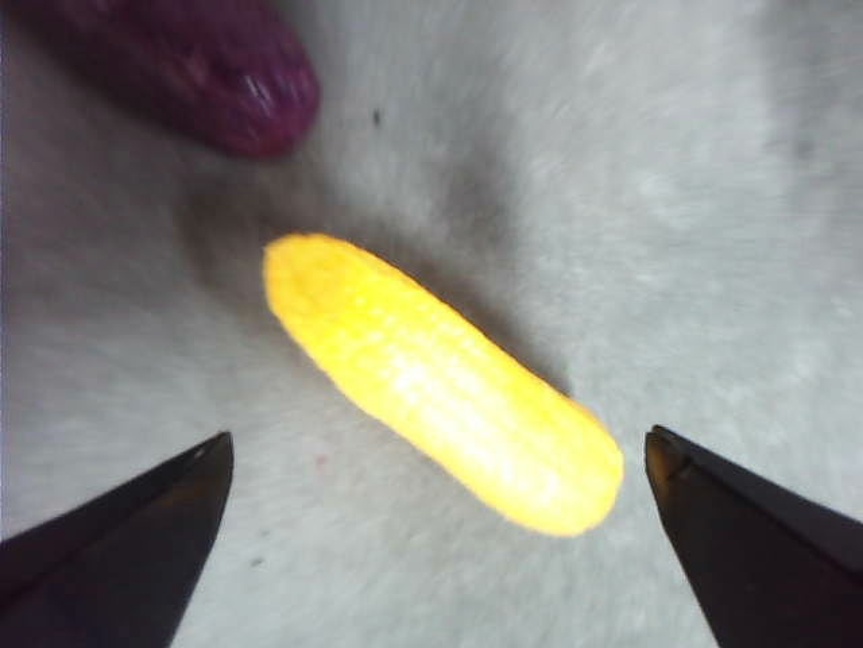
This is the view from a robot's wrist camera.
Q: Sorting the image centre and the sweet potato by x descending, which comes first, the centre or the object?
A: the centre
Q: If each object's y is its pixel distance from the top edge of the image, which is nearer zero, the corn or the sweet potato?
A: the sweet potato
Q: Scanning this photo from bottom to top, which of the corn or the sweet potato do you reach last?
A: the sweet potato
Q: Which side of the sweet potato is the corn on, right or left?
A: right
